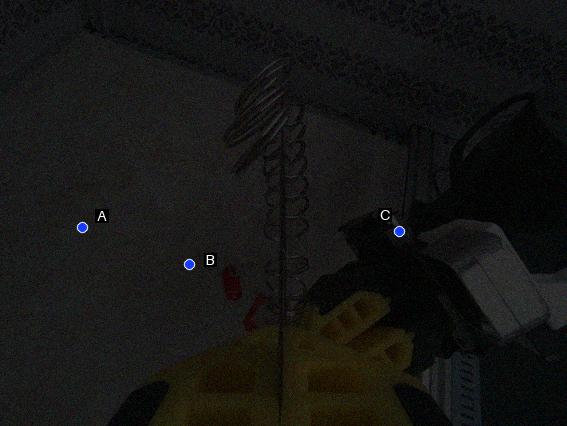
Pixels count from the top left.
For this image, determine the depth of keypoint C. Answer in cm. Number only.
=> 20.3
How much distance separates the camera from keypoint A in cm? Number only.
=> 48.8
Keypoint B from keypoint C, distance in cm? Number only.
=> 35.2
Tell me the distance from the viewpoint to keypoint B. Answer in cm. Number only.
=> 49.0
